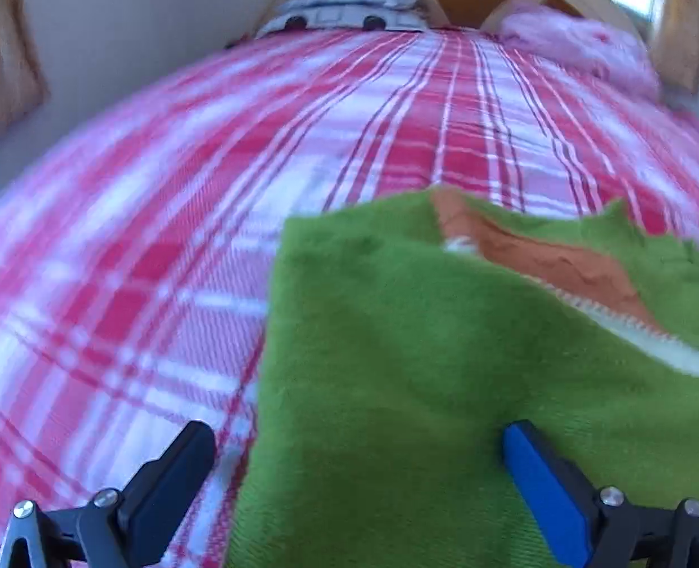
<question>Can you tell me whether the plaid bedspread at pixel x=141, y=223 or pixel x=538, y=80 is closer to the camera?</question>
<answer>Looks like the plaid bedspread at pixel x=141, y=223.</answer>
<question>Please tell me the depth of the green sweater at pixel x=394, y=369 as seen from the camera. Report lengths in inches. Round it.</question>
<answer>It's 4 inches away.</answer>
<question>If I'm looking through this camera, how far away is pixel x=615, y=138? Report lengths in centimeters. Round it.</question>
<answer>Pixel x=615, y=138 sits about 31 centimeters away.</answer>
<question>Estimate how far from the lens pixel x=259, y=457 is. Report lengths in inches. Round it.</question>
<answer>The camera is 3 inches from pixel x=259, y=457.</answer>
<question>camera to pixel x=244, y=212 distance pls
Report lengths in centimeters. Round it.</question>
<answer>The depth is 19 centimeters.</answer>
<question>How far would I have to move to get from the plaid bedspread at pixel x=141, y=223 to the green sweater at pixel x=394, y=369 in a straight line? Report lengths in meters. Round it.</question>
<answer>My estimate is 0.19 meters.</answer>
